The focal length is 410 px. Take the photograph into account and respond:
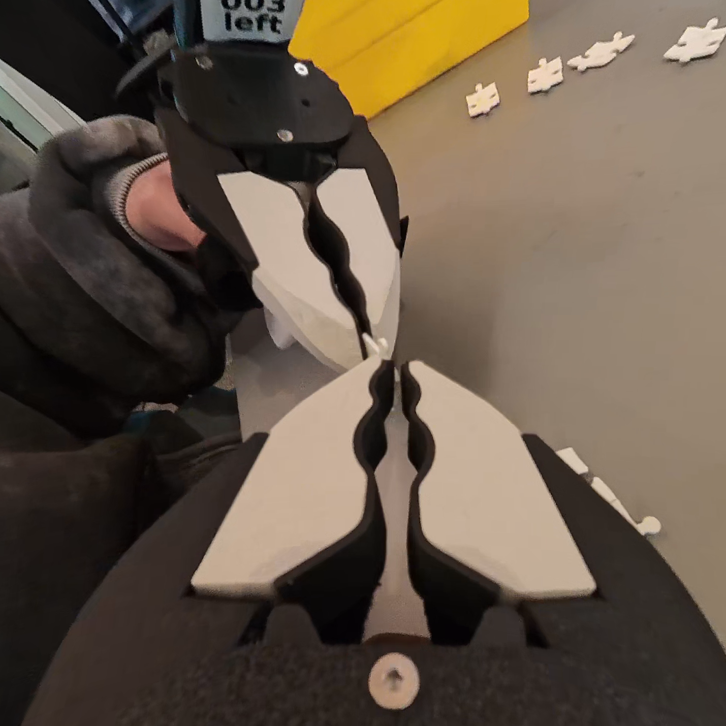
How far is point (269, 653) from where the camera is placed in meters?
0.050

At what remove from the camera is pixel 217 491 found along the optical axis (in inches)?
3.14

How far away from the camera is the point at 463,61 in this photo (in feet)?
1.302

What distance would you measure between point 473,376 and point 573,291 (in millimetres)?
67

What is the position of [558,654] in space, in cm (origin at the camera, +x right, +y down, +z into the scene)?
(2.5, 3.7, 4.6)

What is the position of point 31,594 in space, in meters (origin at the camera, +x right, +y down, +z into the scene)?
(-0.143, 0.103, 0.184)

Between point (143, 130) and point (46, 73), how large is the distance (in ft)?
3.298

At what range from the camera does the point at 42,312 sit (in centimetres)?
29.0

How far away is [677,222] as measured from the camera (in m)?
0.197

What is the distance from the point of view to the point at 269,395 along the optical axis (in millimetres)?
265

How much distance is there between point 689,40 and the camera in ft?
0.864

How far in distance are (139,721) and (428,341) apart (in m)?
0.201

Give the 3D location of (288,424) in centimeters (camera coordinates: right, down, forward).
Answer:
(-1.7, 1.6, 9.8)

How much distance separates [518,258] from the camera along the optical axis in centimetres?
23.2

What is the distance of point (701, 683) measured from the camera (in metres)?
0.045

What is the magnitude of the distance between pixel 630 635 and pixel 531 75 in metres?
0.387

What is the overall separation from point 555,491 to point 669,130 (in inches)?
10.33
